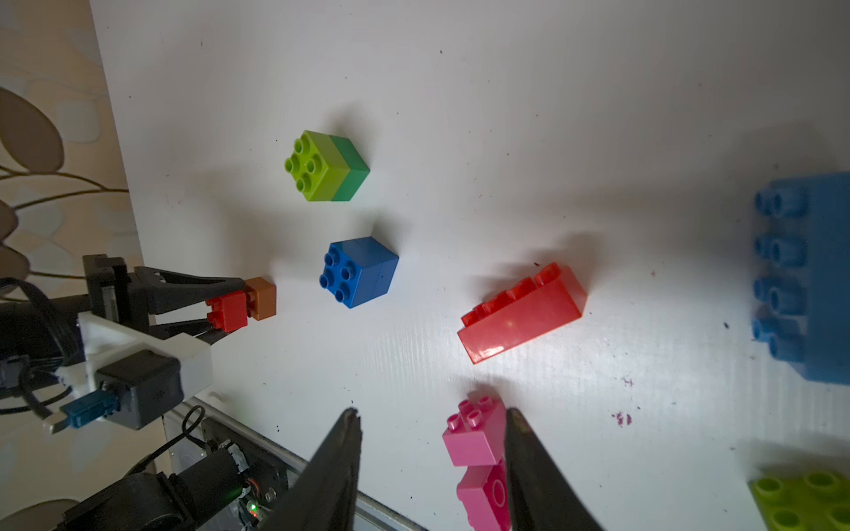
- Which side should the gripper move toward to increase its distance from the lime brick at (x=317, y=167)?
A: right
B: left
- A
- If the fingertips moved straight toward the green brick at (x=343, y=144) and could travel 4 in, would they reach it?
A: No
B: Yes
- A
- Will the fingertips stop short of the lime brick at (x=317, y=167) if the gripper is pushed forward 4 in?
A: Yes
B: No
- A
